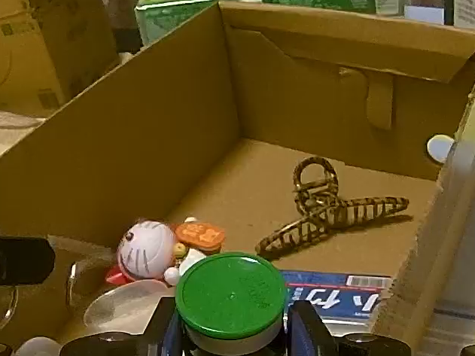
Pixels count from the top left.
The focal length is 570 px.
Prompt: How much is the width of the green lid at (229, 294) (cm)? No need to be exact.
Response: 3cm

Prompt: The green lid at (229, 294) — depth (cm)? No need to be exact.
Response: 13cm

